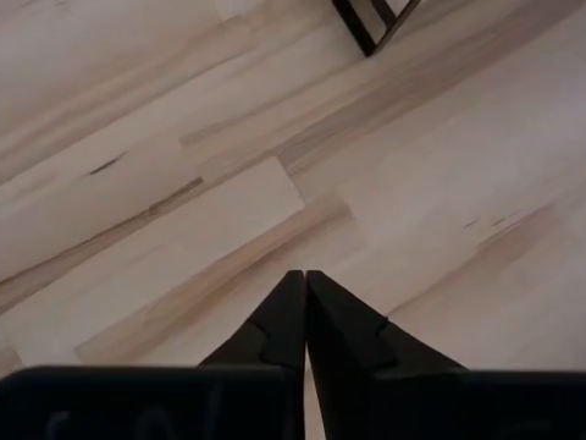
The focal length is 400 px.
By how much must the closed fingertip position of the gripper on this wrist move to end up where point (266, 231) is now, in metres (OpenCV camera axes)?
(-0.021, -0.012, 0.156)

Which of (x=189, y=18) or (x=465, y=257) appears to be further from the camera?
(x=465, y=257)

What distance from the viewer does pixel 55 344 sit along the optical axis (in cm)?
23.8

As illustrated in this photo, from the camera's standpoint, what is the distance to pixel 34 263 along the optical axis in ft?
0.783

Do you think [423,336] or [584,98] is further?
[584,98]

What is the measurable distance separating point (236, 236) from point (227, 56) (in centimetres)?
12.3

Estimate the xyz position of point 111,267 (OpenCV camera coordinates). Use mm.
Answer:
(-117, 30, 247)

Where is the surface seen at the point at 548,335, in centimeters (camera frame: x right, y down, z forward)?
(18.6, 8.4, 29.8)

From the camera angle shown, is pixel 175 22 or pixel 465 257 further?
pixel 465 257

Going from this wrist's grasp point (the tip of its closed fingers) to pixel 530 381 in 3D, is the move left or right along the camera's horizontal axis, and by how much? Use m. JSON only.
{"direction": "right", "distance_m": 0.018}

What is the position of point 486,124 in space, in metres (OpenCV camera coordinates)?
(0.142, -0.071, 0.300)

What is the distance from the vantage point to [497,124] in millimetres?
302

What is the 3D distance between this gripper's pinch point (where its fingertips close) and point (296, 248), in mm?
159

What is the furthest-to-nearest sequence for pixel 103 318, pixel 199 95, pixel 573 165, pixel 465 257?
pixel 573 165, pixel 465 257, pixel 199 95, pixel 103 318

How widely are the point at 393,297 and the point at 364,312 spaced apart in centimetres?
21.0

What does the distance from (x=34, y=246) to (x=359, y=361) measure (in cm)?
24.9

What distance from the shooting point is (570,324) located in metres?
0.301

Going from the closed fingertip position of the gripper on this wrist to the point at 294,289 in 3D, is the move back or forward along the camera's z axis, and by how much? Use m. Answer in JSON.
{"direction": "back", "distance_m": 0.019}

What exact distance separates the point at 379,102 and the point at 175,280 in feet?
0.617

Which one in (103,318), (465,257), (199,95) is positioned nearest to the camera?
(103,318)

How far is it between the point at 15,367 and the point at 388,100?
11.98 inches

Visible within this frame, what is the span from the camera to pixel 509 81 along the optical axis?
306 mm

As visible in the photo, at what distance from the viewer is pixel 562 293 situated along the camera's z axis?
0.990ft

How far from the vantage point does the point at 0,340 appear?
23.2 cm

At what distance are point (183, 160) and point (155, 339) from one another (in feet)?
0.386

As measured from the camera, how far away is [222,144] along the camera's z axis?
265mm

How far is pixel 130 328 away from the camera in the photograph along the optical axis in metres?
0.246
